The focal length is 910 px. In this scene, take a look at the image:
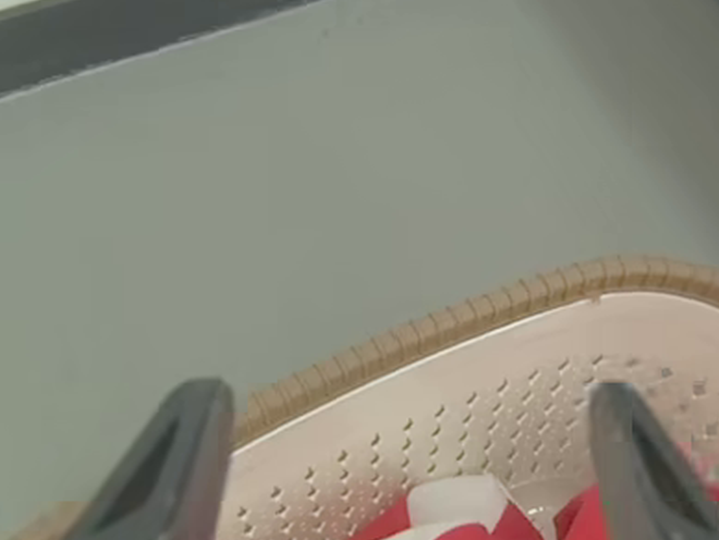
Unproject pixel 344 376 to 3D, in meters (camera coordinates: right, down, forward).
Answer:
(-0.004, 0.033, 0.267)

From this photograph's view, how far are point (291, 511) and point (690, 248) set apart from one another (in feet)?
0.92

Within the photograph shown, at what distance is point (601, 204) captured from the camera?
1.601 feet

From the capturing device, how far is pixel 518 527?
0.30 meters

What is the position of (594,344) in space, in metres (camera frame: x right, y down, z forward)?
(0.085, 0.028, 0.317)

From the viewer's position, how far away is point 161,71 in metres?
0.52

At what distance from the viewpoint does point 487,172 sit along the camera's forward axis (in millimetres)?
494

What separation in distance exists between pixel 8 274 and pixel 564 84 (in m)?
0.32

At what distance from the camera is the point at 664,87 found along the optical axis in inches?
20.93

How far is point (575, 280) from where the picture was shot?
289 mm

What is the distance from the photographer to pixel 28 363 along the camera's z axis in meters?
0.42

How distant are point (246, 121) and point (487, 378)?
0.25 metres

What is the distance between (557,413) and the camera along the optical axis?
348 millimetres

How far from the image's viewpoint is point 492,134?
507 mm

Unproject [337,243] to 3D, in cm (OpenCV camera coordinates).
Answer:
(-1.0, -1.2, 46.5)
